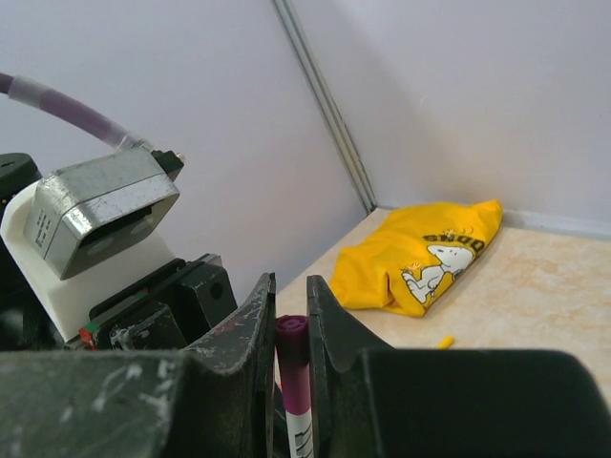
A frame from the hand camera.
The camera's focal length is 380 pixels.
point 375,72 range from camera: 0.772 m
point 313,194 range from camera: 0.953 m
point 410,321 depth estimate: 0.615 m
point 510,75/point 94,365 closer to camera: point 94,365
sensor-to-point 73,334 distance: 0.144 m
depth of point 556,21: 0.488 m
